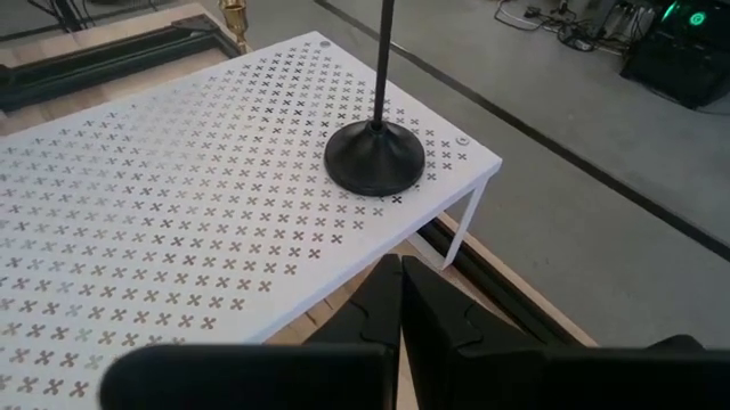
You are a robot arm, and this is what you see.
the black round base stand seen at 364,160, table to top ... 1 inch
